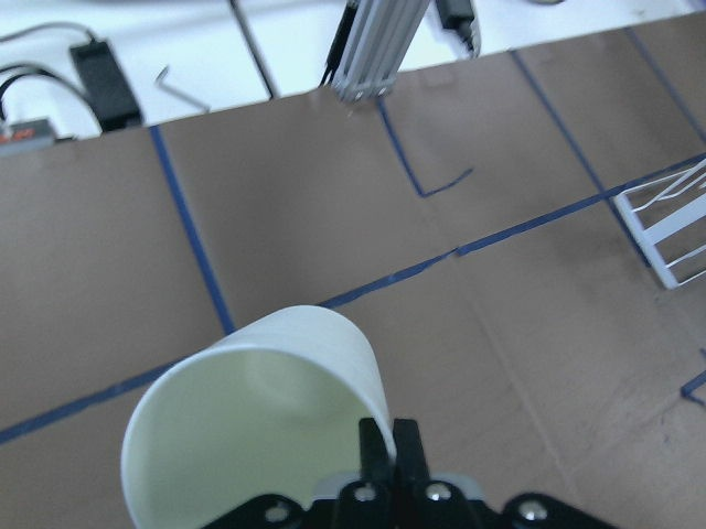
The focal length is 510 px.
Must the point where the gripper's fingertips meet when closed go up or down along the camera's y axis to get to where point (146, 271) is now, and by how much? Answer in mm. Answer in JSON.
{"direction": "up", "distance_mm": 53}

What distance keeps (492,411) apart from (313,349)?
0.365 meters

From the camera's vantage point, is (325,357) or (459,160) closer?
(325,357)

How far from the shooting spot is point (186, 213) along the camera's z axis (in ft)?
1.513

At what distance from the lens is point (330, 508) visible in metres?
0.113

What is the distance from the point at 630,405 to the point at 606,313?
0.093 meters

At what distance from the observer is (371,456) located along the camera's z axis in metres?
0.133

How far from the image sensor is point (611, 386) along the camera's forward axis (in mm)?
508

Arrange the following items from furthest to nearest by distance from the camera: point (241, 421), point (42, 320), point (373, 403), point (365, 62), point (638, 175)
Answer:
point (638, 175) → point (365, 62) → point (42, 320) → point (241, 421) → point (373, 403)

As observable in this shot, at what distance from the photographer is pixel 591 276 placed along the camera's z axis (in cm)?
54.4

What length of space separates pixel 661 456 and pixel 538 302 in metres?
0.188

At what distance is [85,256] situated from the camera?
42.9cm

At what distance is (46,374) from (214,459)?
285mm

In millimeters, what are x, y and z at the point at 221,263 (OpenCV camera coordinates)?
(-119, -2, 454)

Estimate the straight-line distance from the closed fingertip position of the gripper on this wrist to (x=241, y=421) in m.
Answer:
0.069

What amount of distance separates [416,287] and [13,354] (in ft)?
1.115

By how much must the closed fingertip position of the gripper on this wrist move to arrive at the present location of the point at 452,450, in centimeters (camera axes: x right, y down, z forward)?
(7.3, 10.4, 28.9)

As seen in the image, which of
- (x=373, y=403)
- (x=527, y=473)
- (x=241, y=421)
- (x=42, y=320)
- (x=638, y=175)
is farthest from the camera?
(x=638, y=175)

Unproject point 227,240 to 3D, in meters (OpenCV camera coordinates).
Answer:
(-0.116, -0.023, 0.462)

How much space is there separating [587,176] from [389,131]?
0.237m

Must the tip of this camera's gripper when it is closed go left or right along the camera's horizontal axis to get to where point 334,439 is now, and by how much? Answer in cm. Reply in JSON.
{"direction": "left", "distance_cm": 2.1}

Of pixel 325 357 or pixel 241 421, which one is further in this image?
pixel 241 421

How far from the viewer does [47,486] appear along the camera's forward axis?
1.218ft

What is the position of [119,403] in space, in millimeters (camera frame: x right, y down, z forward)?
(-184, 107, 400)

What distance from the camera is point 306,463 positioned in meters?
0.201

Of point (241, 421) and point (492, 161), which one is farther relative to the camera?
point (492, 161)

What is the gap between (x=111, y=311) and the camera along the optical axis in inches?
16.53
